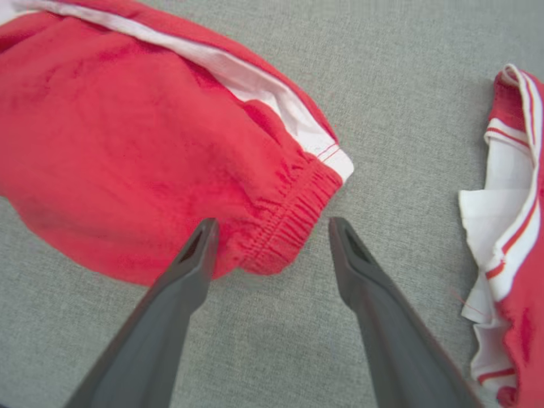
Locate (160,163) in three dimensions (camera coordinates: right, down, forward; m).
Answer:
(-0.056, -0.020, 0.138)

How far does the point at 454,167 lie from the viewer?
0.18m

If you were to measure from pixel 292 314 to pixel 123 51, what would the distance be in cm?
17.8

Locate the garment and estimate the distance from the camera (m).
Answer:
(99, 142), 0.141 m

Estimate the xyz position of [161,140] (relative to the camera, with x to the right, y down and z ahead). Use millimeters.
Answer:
(-56, -32, 139)

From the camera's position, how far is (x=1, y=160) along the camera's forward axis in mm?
132

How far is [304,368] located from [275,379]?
1.7cm

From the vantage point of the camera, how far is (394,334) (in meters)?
0.07

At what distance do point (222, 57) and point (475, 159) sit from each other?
0.568 feet

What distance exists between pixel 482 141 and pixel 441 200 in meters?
0.06

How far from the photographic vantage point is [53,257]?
6.18 inches

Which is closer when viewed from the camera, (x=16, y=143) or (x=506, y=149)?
(x=16, y=143)

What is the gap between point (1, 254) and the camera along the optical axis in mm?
156

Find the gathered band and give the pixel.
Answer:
(273, 222)

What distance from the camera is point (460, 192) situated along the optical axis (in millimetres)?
175

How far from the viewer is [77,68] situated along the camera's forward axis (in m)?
0.15

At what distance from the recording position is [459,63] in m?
0.21

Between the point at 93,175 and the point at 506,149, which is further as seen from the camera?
the point at 506,149

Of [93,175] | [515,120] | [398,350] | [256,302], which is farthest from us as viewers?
[515,120]
